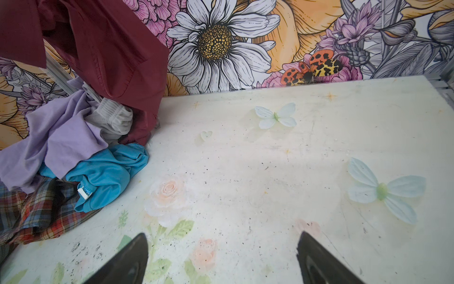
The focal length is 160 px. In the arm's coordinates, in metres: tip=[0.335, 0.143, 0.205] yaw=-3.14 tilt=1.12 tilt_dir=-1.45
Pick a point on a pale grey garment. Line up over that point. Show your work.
Pale grey garment: pixel (111, 116)
Spot straight below the gripper: (250, 263)
Offset right in the image ≈ -0.284 m
Offset up in the image ≈ 0.266 m
Image right, in the arm's axes = (cos(yaw), sin(yaw)) = (cos(-3.14), sin(-3.14)) = (-1.000, -0.002)
Image up, in the arm's axes = (-sin(yaw), cos(yaw)) = (0.002, -1.000)
Move = offset right × image right + offset up × image up = -0.284 × (-1.000, -0.002) + 0.266 × (0.002, -1.000) = (0.285, -0.265) m
Target = tip + move = (0.335, 0.143) + (0.285, -0.265) = (0.620, -0.122) m
Length of the move = √(0.285² + (-0.265)²) = 0.389 m
Lined up already (within 0.02 m)? 0.389 ≥ 0.02, so no
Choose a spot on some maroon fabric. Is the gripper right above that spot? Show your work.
Maroon fabric: pixel (95, 32)
Spot straight below the gripper: (250, 263)
Offset right in the image ≈ -0.201 m
Offset up in the image ≈ 0.290 m
Image right, in the arm's axes = (cos(yaw), sin(yaw)) = (cos(-3.14), sin(-3.14)) = (-1.000, -0.002)
Image up, in the arm's axes = (-sin(yaw), cos(yaw)) = (0.002, -1.000)
Move = offset right × image right + offset up × image up = -0.201 × (-1.000, -0.002) + 0.290 × (0.002, -1.000) = (0.202, -0.290) m
Target = tip + move = (0.335, 0.143) + (0.202, -0.290) = (0.537, -0.147) m
Length of the move = √(0.202² + (-0.290)²) = 0.353 m
Lined up (within 0.02 m)? 0.353 ≥ 0.02, so no
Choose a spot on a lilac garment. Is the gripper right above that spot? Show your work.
Lilac garment: pixel (63, 140)
Spot straight below the gripper: (250, 263)
Offset right in the image ≈ -0.365 m
Offset up in the image ≈ 0.207 m
Image right, in the arm's axes = (cos(yaw), sin(yaw)) = (cos(-3.14), sin(-3.14)) = (-1.000, -0.002)
Image up, in the arm's axes = (-sin(yaw), cos(yaw)) = (0.002, -1.000)
Move = offset right × image right + offset up × image up = -0.365 × (-1.000, -0.002) + 0.207 × (0.002, -1.000) = (0.365, -0.206) m
Target = tip + move = (0.335, 0.143) + (0.365, -0.206) = (0.700, -0.063) m
Length of the move = √(0.365² + (-0.206)²) = 0.419 m
Lined up (within 0.02 m)? 0.419 ≥ 0.02, so no
